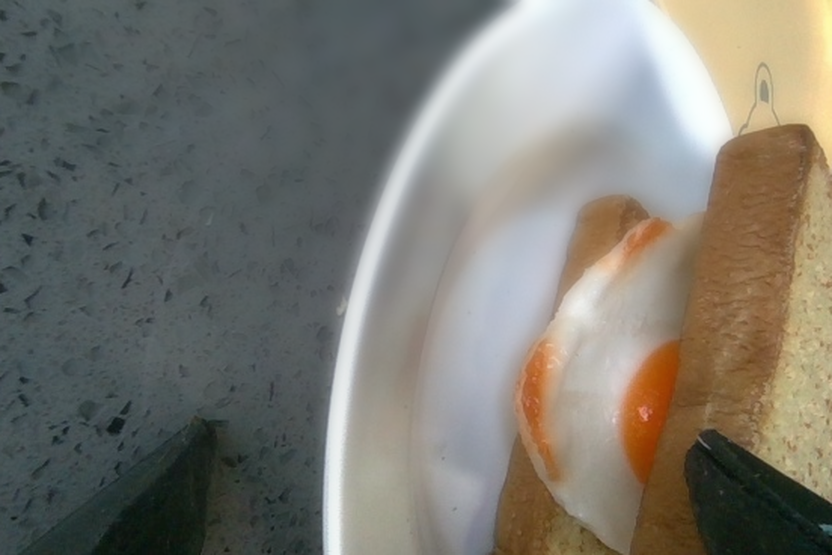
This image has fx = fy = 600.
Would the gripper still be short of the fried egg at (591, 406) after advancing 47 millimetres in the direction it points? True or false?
False.
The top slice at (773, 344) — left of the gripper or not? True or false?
False.
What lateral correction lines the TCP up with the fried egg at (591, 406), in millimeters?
Probably 38 millimetres right.
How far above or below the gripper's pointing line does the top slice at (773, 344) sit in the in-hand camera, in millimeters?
The top slice at (773, 344) is 8 millimetres up.
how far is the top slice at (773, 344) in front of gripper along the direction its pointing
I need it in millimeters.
Around 20 millimetres to go.
